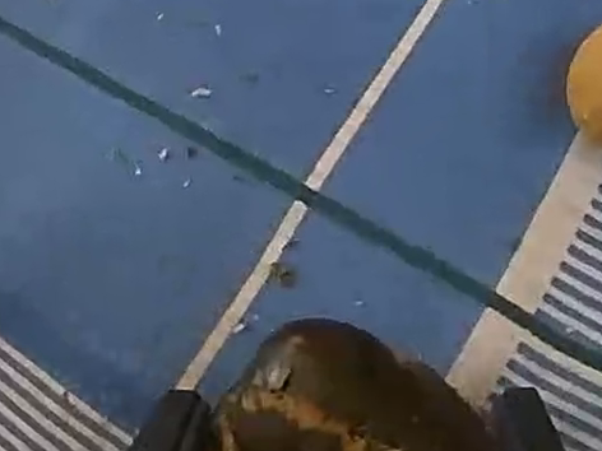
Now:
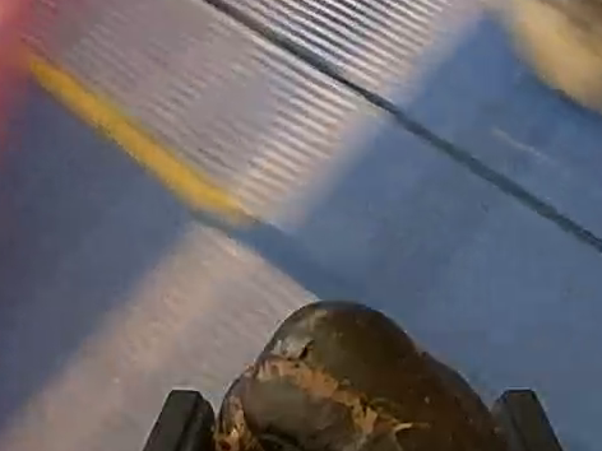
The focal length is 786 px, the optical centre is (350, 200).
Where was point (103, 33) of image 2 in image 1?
out of view
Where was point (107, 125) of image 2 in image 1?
out of view
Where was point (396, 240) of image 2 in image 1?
out of view
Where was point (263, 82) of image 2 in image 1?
out of view
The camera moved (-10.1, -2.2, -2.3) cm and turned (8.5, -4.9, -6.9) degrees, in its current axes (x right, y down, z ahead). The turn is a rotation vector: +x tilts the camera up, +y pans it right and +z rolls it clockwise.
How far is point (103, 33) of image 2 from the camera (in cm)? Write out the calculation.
Same point in image 1: out of view, so can't triangulate
Depth by eye ~ 22.5 cm
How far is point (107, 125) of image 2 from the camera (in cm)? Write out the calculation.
Same point in image 1: out of view, so can't triangulate
Depth by eye ~ 21.0 cm
